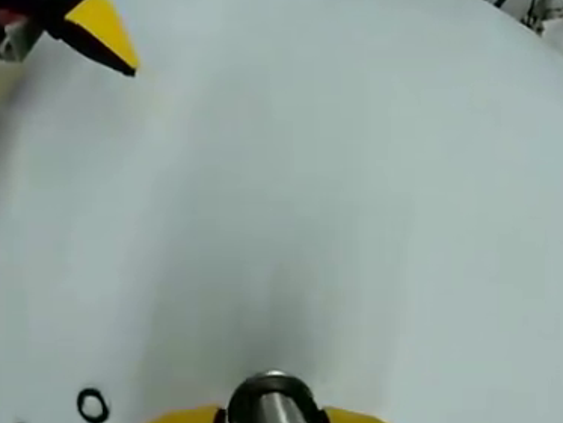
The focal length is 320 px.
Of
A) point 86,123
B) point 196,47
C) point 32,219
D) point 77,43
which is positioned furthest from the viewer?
point 196,47

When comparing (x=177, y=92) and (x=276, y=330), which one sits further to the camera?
(x=177, y=92)

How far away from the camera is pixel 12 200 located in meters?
0.142

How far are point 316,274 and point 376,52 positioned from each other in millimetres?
162

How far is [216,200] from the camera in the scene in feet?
0.499

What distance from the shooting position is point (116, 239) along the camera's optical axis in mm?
141

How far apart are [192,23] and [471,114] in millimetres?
204

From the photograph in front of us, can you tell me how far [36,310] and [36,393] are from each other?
4.5 centimetres

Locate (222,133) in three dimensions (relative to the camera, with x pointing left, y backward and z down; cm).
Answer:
(3.0, -16.5, -4.2)

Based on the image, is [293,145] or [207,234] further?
[293,145]

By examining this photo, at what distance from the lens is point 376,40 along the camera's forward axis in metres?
0.205

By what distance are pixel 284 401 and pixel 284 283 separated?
5.3 cm

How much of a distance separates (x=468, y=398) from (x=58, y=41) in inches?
14.84

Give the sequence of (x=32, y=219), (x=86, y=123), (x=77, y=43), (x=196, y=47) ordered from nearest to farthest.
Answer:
(x=77, y=43) < (x=32, y=219) < (x=86, y=123) < (x=196, y=47)

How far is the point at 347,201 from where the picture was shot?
0.520 feet

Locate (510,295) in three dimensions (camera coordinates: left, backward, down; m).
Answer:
(-0.140, -0.153, 0.042)

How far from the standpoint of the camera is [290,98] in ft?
0.579

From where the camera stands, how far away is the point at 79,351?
121 mm

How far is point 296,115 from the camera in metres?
0.173

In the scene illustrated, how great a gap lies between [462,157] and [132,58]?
189 millimetres

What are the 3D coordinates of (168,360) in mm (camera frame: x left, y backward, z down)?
(50, -125, 65)

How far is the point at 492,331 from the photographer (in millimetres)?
144

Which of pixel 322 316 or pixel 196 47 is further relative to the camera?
pixel 196 47
